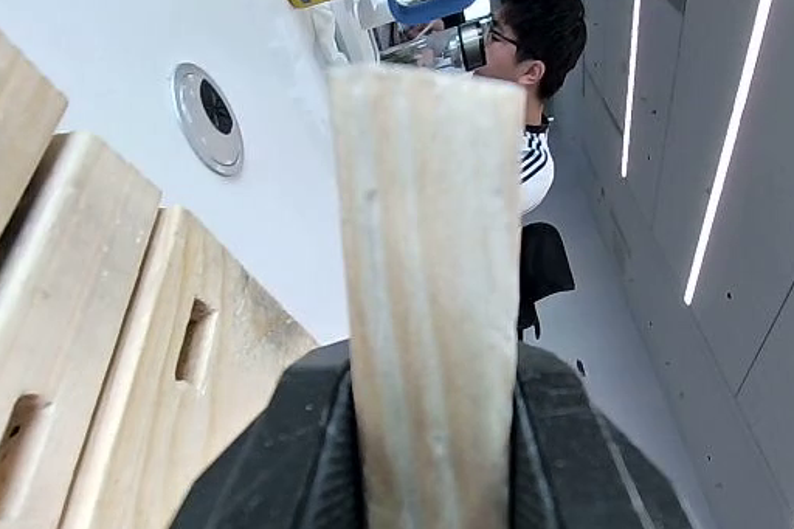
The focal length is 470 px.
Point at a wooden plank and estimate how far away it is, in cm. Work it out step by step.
Position in the image: (428, 207)
Edges: (352, 362), (513, 360)
Apparent size = sqrt((513 - 352)^2 + (362 - 360)^2) = 161 px
Physical size: about 2.3 cm
Distance = focal length * physical size / apparent size = 470 * 2.3 / 161 = 6.7 cm
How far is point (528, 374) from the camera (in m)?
0.072
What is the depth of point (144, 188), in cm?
17.2
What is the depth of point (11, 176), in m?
0.124
